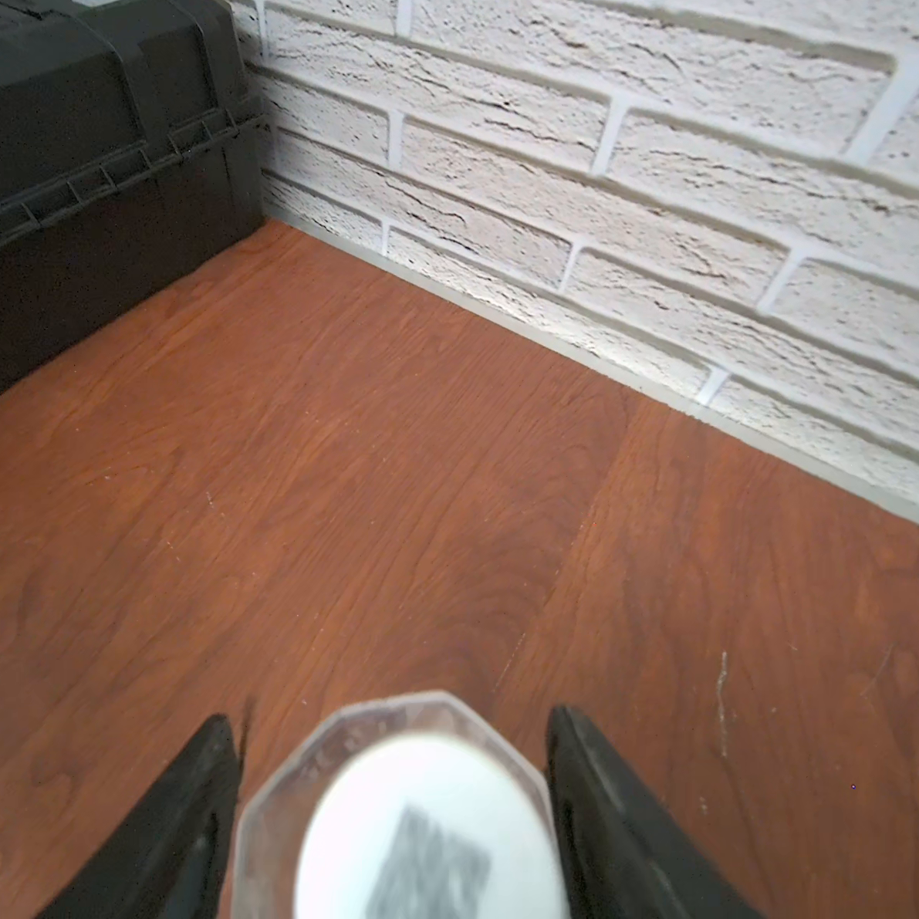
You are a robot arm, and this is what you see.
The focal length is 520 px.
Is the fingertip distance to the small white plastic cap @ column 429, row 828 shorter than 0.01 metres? no
